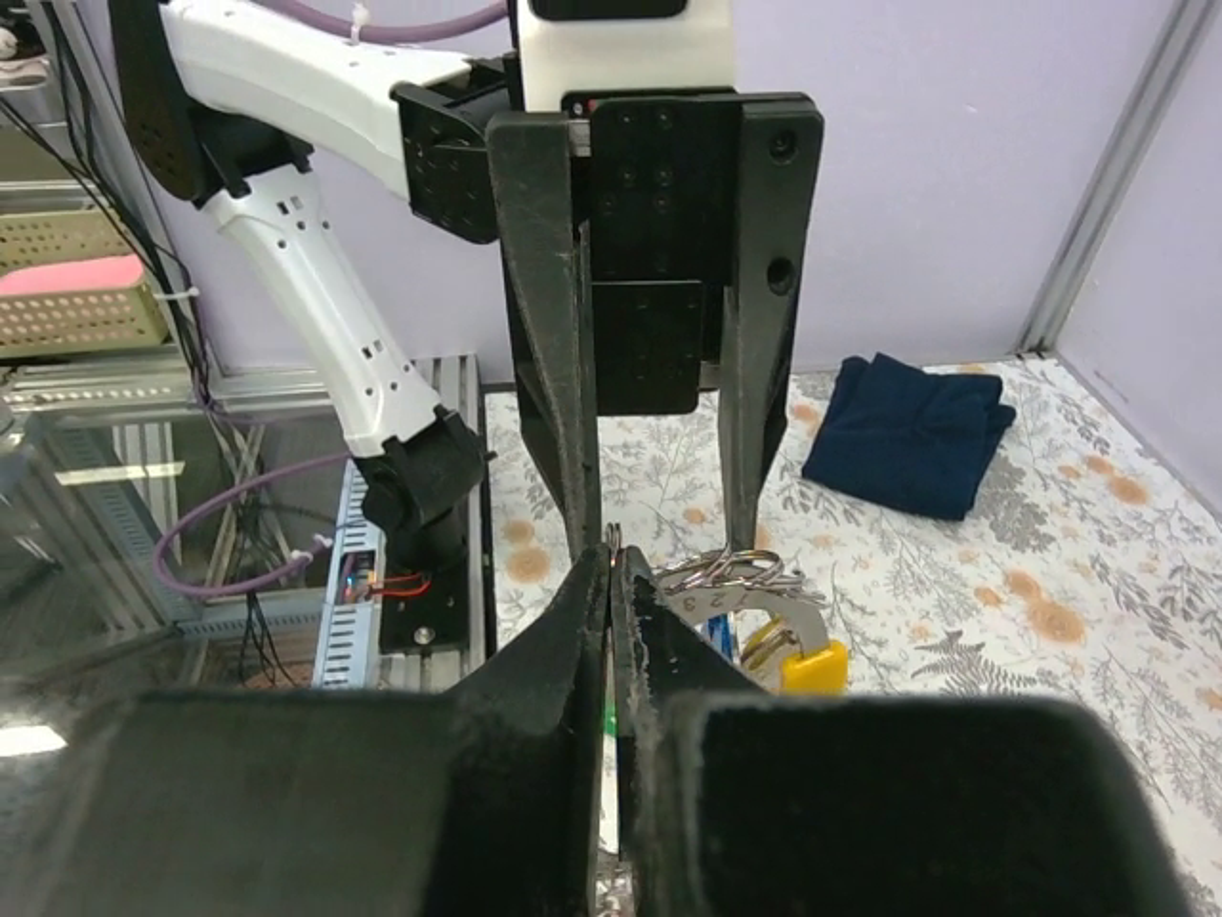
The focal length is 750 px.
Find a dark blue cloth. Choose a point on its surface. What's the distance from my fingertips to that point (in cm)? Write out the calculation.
Where the fingertips would meet: pixel (614, 560), depth ≈ 14.9 cm
Dark blue cloth: pixel (909, 438), depth ≈ 74.5 cm
Ahead = object depth - fingertip depth = 74.5 - 14.9 = 59.6 cm
Right of the fingertips ≈ 29.2 cm
Down from the fingertips ≈ -4.7 cm
Straight-line distance = sqrt(ahead^2 + right^2 + down^2) = sqrt(59.6^2 + 29.2^2 + (-4.7)^2) = 66.5 cm
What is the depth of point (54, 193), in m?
1.106
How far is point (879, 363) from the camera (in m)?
0.841
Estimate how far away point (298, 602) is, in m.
0.629
